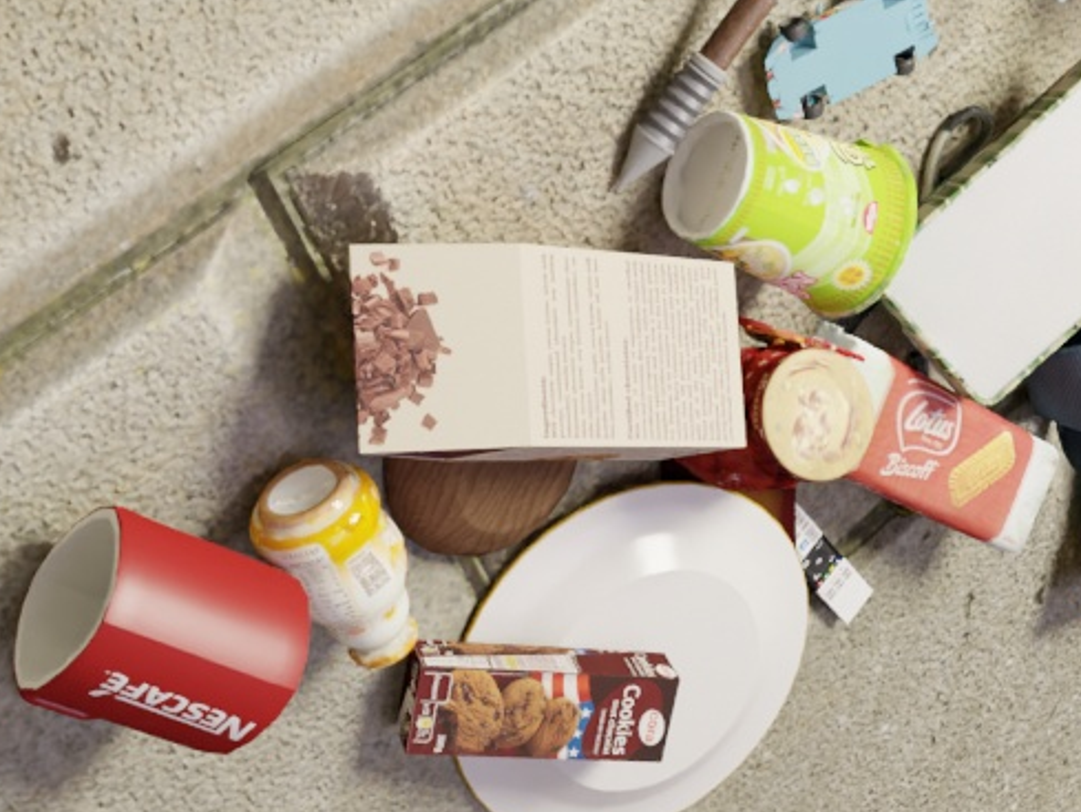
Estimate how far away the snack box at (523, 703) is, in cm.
108.1
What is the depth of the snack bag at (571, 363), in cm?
98.1
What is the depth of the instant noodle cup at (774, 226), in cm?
106.9
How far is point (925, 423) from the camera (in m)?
1.203
